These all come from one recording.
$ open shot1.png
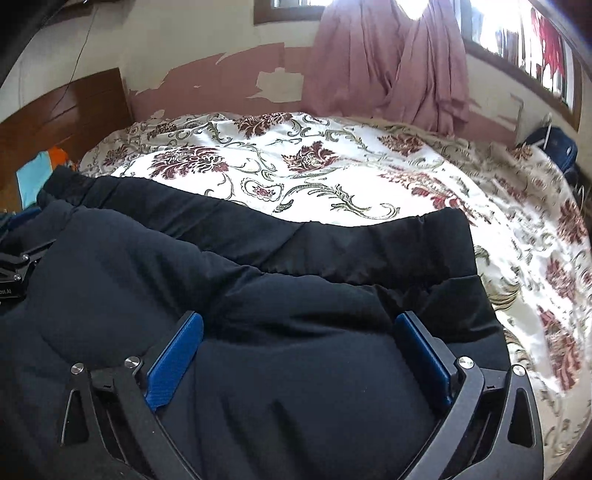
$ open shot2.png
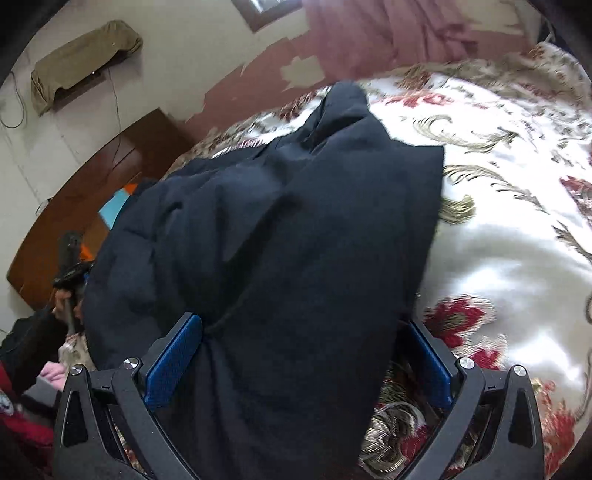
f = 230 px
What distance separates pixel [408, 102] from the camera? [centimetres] 21.0 cm
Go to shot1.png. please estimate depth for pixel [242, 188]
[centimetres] 34.4 cm
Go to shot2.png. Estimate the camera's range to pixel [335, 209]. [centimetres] 9.7 cm
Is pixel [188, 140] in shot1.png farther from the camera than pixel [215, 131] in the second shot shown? no
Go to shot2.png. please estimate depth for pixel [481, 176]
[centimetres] 10.7 cm
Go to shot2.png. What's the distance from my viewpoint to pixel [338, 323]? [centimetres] 8.5 cm
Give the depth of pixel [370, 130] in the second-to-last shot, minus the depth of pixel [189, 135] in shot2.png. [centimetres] -76.3 cm
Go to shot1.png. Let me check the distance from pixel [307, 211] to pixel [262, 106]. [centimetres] 86.4 cm
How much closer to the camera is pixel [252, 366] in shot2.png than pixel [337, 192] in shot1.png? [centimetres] 17.1 cm
